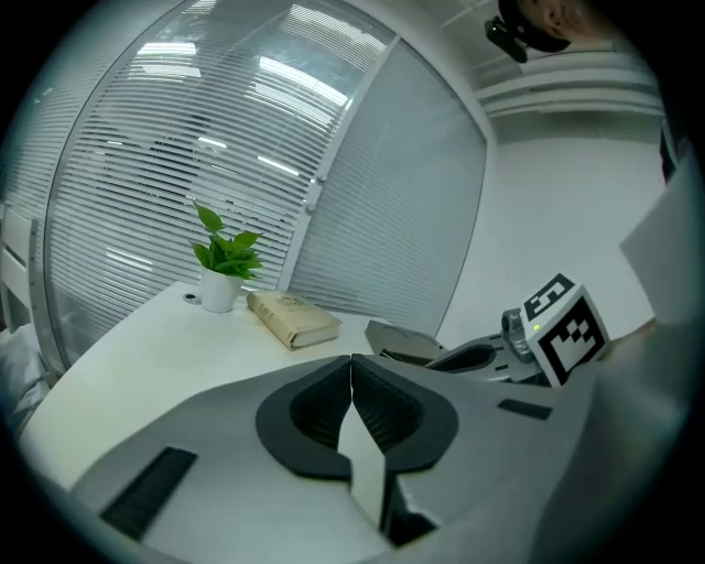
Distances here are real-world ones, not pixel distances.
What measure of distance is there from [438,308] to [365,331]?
725mm

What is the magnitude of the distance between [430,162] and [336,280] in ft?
2.511

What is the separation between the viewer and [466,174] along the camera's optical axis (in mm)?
877

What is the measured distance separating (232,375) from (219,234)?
388 millimetres

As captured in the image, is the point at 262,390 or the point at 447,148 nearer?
the point at 262,390

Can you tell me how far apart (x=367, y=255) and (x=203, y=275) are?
537mm

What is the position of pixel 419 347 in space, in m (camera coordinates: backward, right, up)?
(-0.408, 0.181, -0.182)

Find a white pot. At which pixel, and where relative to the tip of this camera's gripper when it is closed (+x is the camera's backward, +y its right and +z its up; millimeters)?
(220,293), offset (-189, -285, 24)

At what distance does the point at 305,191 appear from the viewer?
47.8 cm

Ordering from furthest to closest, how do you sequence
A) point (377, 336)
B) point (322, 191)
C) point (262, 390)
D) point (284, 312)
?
1. point (322, 191)
2. point (377, 336)
3. point (284, 312)
4. point (262, 390)

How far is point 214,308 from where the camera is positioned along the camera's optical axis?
11.91 inches

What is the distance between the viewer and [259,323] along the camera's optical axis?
349mm

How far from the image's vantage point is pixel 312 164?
46.3cm

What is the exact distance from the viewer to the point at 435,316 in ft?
3.390

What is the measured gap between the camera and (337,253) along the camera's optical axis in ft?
1.949

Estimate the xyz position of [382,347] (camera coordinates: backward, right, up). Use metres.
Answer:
(-0.369, 0.073, -0.159)

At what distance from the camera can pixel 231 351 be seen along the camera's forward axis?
0.744 feet

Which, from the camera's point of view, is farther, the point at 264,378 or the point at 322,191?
the point at 322,191
